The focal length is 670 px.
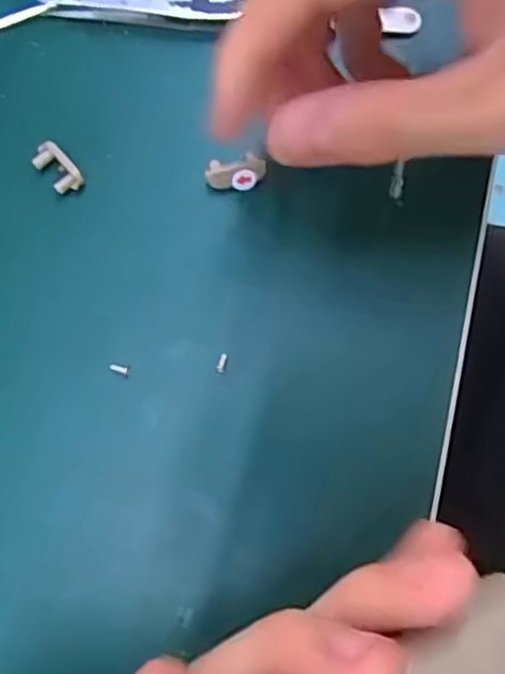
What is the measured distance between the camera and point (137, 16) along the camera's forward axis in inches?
9.14

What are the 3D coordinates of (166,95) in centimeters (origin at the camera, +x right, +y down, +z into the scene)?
(-3.0, -8.4, 23.2)

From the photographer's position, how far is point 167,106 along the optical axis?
0.759 feet

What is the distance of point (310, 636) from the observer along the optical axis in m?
0.124

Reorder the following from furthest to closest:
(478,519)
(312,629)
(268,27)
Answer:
(478,519) → (268,27) → (312,629)

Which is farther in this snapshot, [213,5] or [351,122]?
[213,5]

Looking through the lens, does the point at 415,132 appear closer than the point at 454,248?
Yes

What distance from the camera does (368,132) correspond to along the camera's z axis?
6.75 inches

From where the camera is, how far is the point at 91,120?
231mm

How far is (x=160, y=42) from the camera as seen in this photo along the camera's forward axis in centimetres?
23.7

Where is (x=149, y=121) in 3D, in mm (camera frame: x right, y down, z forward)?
(-36, -75, 230)

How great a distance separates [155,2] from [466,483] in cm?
26.1

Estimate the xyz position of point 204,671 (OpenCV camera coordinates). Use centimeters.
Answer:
(-0.9, 6.5, 13.2)

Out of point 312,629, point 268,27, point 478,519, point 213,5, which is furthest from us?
point 478,519

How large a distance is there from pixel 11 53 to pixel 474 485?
284 millimetres

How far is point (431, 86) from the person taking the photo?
16.5 centimetres

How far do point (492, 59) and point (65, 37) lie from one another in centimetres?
15.1

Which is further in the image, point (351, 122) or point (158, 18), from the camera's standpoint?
point (158, 18)

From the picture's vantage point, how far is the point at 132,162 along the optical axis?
0.760ft

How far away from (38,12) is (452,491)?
0.282 m

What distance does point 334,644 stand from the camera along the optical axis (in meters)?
0.122

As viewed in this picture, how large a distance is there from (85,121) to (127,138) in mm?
16

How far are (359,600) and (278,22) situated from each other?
12.9cm
